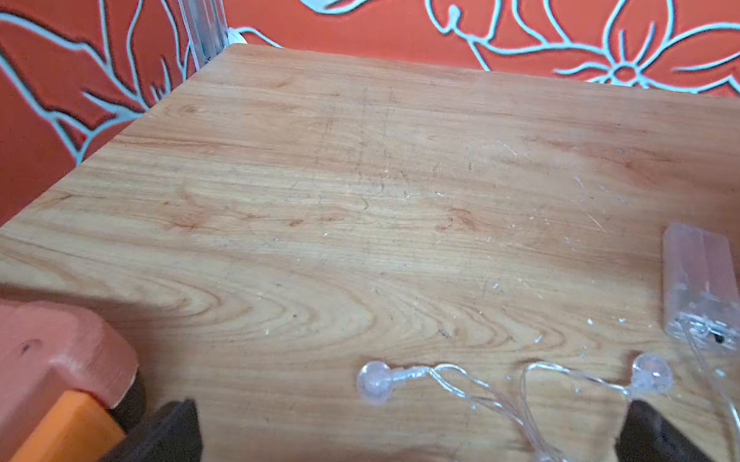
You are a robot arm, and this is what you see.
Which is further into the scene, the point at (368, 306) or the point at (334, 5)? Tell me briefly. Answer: Probably the point at (334, 5).
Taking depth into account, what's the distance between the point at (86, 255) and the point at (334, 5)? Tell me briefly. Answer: Around 0.353 meters.
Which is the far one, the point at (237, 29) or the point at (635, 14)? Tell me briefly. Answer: The point at (237, 29), it's more distant.
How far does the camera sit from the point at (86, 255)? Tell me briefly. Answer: About 0.267 meters.
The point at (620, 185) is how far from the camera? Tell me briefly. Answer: The camera is 0.298 meters from the point at (620, 185).
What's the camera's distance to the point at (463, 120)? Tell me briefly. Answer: Somewhere near 0.369 meters.
